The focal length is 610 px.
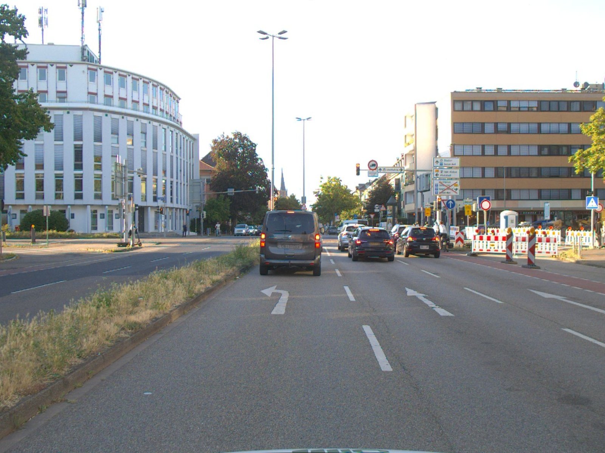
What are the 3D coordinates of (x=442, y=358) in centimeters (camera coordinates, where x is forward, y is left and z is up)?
(704, -161, -145)

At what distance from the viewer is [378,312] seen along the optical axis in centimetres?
1078

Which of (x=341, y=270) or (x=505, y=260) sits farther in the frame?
(x=505, y=260)

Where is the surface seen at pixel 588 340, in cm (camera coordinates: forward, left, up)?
(815, -383, -146)

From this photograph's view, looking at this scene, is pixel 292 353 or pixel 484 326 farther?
pixel 484 326

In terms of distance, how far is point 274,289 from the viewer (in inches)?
565

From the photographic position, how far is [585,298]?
13.1m

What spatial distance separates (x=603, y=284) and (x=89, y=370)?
47.4ft

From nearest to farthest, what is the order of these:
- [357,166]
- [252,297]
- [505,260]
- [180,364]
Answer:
[180,364]
[252,297]
[505,260]
[357,166]

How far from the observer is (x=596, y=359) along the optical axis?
23.2ft

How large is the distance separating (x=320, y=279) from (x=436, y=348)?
948cm

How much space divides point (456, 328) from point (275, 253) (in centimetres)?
913

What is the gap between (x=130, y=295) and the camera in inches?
399

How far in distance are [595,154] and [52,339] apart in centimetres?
3165

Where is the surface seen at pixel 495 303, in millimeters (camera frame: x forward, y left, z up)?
(12002, -3795, -1451)

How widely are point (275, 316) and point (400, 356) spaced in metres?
3.41

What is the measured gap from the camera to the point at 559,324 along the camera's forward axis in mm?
9485

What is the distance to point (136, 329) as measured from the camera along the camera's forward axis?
7.89m

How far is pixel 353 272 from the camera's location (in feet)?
64.6

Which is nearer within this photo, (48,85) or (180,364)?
(180,364)

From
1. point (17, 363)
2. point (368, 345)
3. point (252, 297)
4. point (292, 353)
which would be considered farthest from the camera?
point (252, 297)

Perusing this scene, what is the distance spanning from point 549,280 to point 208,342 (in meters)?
12.5

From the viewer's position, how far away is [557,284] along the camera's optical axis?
635 inches
